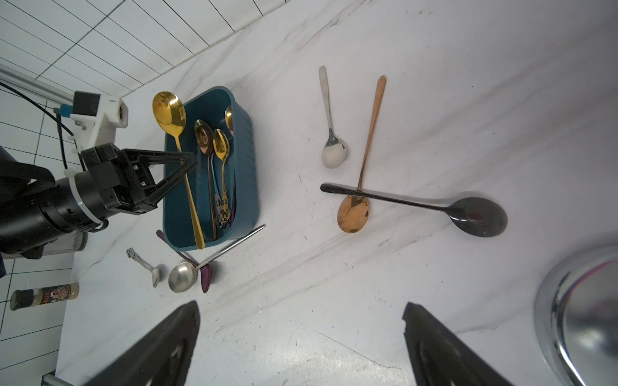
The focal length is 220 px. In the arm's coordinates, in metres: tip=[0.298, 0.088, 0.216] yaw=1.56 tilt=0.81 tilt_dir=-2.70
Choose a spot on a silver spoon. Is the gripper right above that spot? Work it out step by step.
Silver spoon: at (333, 151)
Where the gripper would land: (367, 274)
Error right in the image ≈ -0.033 m
Error up in the image ≈ 0.153 m
Image right, in the arm's axes = (cos(yaw), sin(yaw)) = (cos(1.56), sin(1.56)) = (0.011, 1.000)
Image up, in the arm's axes = (-sin(yaw), cos(yaw)) = (-1.000, 0.011)
Move = error right × image right + error up × image up = -0.033 × (0.011, 1.000) + 0.153 × (-1.000, 0.011) = (-0.153, -0.031) m
Target = tip + move = (0.298, 0.088) + (-0.153, -0.031) = (0.145, 0.057) m
Length of the move = √((-0.153)² + (-0.031)²) = 0.156 m
Lined up (within 0.02 m)? 0.156 ≥ 0.02, so no
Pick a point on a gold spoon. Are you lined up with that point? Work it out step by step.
Gold spoon: at (168, 109)
Where the gripper would land: (367, 274)
Error right in the image ≈ -0.259 m
Error up in the image ≈ 0.219 m
Image right, in the arm's axes = (cos(yaw), sin(yaw)) = (cos(1.56), sin(1.56)) = (0.011, 1.000)
Image up, in the arm's axes = (-sin(yaw), cos(yaw)) = (-1.000, 0.011)
Move = error right × image right + error up × image up = -0.259 × (0.011, 1.000) + 0.219 × (-1.000, 0.011) = (-0.222, -0.257) m
Target = tip + move = (0.298, 0.088) + (-0.222, -0.257) = (0.076, -0.169) m
Length of the move = √((-0.222)² + (-0.257)²) = 0.340 m
Lined up (within 0.02 m)? 0.340 ≥ 0.02, so no
